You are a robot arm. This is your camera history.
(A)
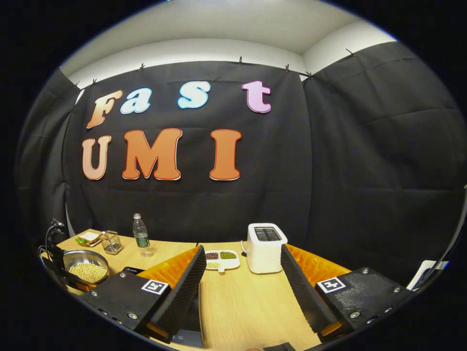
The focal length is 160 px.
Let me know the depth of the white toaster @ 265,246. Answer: Approximately 0.440 m.
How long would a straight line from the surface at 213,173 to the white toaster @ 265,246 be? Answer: Approximately 0.556 m.
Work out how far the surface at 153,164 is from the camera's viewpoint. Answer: Approximately 0.821 m.
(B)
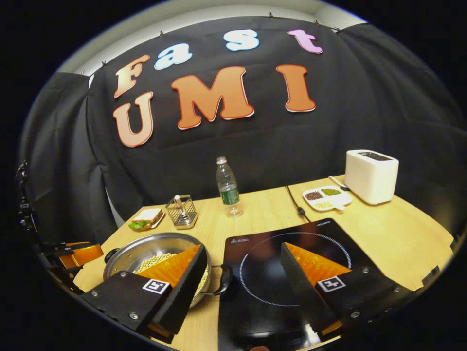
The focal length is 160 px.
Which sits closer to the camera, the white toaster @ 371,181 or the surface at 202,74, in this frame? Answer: The white toaster @ 371,181.
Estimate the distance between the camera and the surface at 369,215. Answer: Approximately 0.338 m.
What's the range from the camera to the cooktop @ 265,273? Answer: Approximately 0.226 m.
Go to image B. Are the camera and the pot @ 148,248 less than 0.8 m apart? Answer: Yes.
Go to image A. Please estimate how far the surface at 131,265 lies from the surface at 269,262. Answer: Approximately 0.569 m.
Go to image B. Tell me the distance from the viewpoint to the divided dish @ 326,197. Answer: Approximately 0.509 m.
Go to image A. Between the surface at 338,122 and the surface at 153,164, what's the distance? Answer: Approximately 1.140 m.
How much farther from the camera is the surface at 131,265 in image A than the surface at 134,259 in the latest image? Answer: 0.138 m.
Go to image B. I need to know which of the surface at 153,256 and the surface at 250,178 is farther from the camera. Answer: The surface at 250,178.
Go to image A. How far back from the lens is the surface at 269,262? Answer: Approximately 0.442 m.
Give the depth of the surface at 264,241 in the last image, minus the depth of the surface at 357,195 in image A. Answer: -0.301 m.
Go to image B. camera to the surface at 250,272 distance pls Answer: Approximately 0.235 m.
